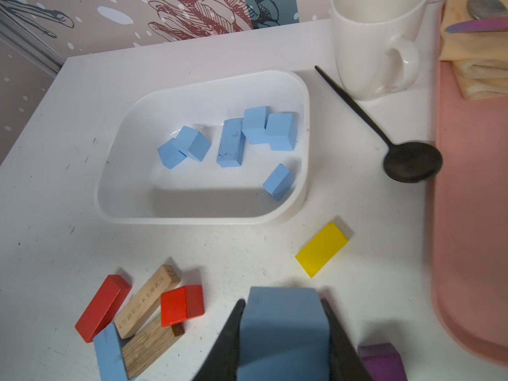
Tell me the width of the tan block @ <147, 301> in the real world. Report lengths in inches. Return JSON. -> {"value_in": 1.1}
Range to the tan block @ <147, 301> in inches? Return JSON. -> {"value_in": 9.3}
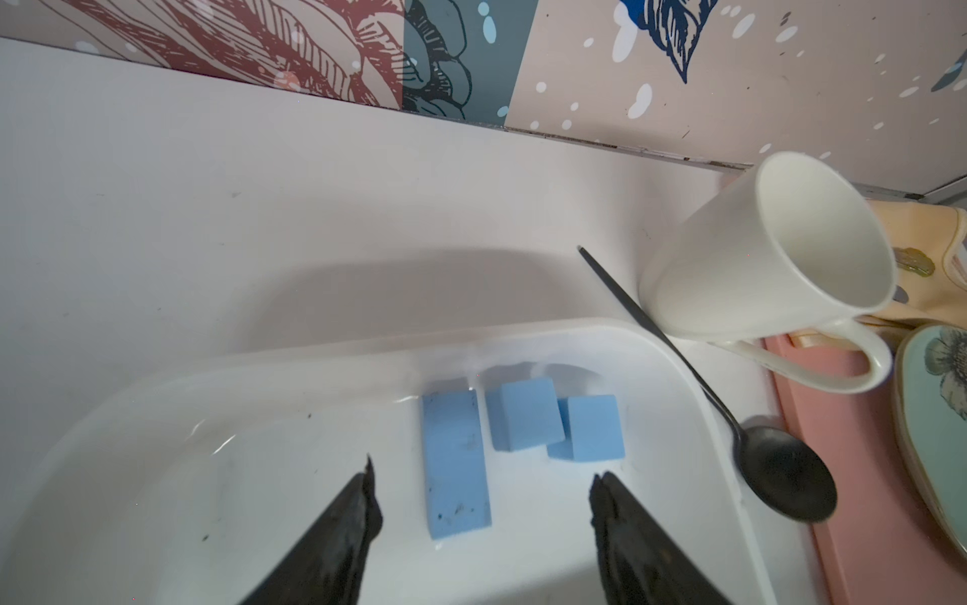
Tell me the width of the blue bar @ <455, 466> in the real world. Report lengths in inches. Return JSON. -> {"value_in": 1.2}
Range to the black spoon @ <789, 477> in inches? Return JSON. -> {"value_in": 8.2}
